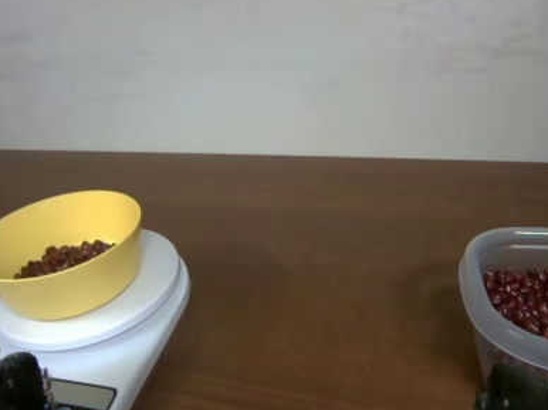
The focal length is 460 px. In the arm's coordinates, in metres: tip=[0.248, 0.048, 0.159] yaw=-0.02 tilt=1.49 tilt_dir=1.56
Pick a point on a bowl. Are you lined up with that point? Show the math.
Bowl: at (70, 219)
Where the gripper would land if lowered straight down: below the image
Gap right in the image ≈ -0.176 m
Gap up in the image ≈ 0.267 m
Image right, in the arm's axes = (cos(yaw), sin(yaw)) = (cos(-0.02), sin(-0.02)) = (1.000, -0.020)
Image up, in the arm's axes = (-sin(yaw), cos(yaw)) = (0.020, 1.000)
Move = gap right * image right + gap up * image up = -0.176 * (1.000, -0.020) + 0.267 * (0.020, 1.000) = (-0.171, 0.271) m
New position = tip + move = (0.248, 0.048) + (-0.171, 0.271) = (0.077, 0.319) m
Distance to move = sqrt((-0.171)^2 + 0.271^2) = 0.320 m
Lined up (within 0.02 m)? 0.320 >= 0.02, so no
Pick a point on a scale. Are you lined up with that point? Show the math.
Scale: at (95, 348)
Where the gripper would land if lowered straight down: below the image
Gap right in the image ≈ -0.129 m
Gap up in the image ≈ 0.159 m
Image right, in the arm's axes = (cos(yaw), sin(yaw)) = (cos(-0.02), sin(-0.02)) = (1.000, -0.020)
Image up, in the arm's axes = (-sin(yaw), cos(yaw)) = (0.020, 1.000)
Move = gap right * image right + gap up * image up = -0.129 * (1.000, -0.020) + 0.159 * (0.020, 1.000) = (-0.126, 0.162) m
New position = tip + move = (0.248, 0.048) + (-0.126, 0.162) = (0.122, 0.210) m
Distance to move = sqrt((-0.126)^2 + 0.162^2) = 0.205 m
Lined up (within 0.02 m)? 0.205 >= 0.02, so no
